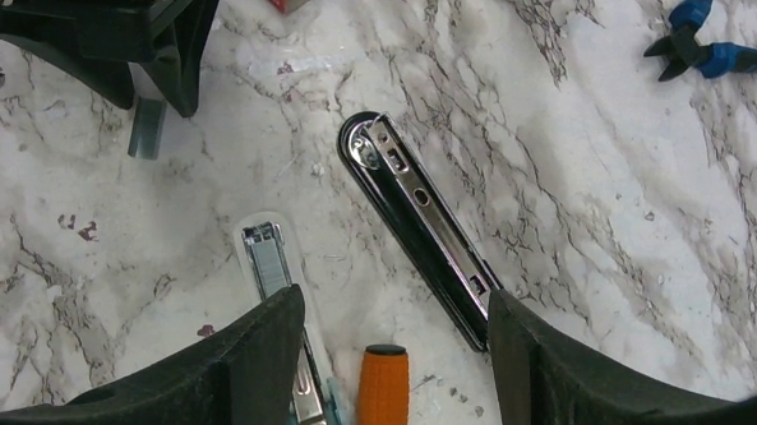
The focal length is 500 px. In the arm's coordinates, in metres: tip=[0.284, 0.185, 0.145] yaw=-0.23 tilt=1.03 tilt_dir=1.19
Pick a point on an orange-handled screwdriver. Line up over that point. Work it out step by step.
Orange-handled screwdriver: at (384, 373)
Where the gripper would land: (348, 307)
Gap right in the picture ≈ 0.016 m
Gap up in the picture ≈ -0.033 m
Picture right, in the arm's axes = (cos(yaw), sin(yaw)) = (cos(-0.23), sin(-0.23)) = (0.974, -0.228)
Picture up, in the arm's axes = (-sin(yaw), cos(yaw)) = (0.228, 0.974)
Move = gap right · picture right + gap up · picture up = 0.016 · (0.974, -0.228) + (-0.033) · (0.228, 0.974) = (0.008, -0.036) m
New position = tip + move = (0.284, 0.185) + (0.008, -0.036) = (0.292, 0.149) m
Length of the move = √(0.008² + (-0.036)²) = 0.037 m
Lined up to begin with (within 0.02 m)? 0.037 ≥ 0.02, so no
